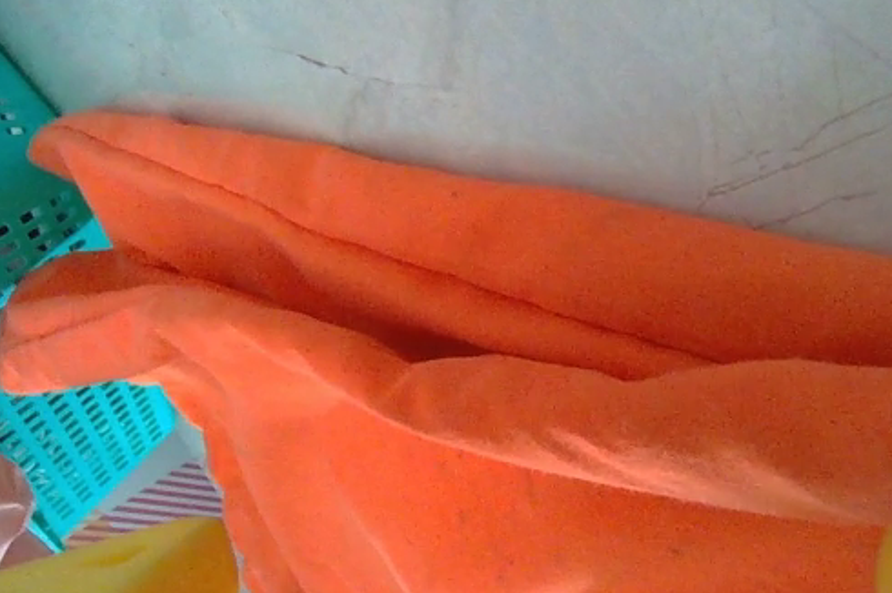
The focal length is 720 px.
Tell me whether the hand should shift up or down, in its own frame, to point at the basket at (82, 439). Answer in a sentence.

You'd move down.

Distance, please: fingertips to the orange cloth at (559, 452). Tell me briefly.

1.4 centimetres in a straight line.

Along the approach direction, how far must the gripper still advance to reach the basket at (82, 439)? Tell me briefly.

About 26.5 centimetres along the axis.

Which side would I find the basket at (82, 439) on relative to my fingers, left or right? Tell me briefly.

Easy: left.

